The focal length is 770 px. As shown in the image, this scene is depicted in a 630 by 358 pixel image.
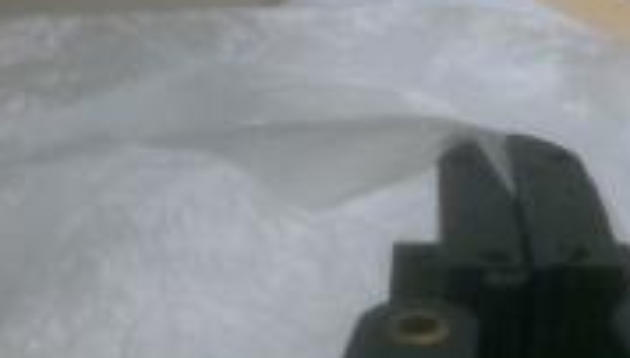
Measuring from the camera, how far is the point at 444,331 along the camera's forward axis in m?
0.07

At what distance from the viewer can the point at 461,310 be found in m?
0.07

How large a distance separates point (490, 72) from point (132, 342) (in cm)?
16.0

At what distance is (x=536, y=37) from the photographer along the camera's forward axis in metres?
0.29

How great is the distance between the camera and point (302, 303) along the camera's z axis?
0.28 meters

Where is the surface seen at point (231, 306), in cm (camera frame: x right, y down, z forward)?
(-2.7, 4.4, 27.5)

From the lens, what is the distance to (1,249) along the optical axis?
28.9 cm

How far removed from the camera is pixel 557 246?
0.08m

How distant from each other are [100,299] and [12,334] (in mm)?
28

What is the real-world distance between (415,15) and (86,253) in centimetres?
14.7

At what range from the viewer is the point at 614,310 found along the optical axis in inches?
2.76

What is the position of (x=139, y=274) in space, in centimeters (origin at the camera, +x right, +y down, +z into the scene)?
(-6.0, 3.3, 28.3)

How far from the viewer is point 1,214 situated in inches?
11.82

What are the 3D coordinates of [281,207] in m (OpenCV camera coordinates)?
(-0.012, 0.011, 0.304)

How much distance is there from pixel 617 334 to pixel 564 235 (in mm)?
17

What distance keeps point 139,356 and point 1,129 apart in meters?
0.10

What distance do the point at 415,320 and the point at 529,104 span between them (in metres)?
0.24

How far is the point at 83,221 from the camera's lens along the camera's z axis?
0.976 ft
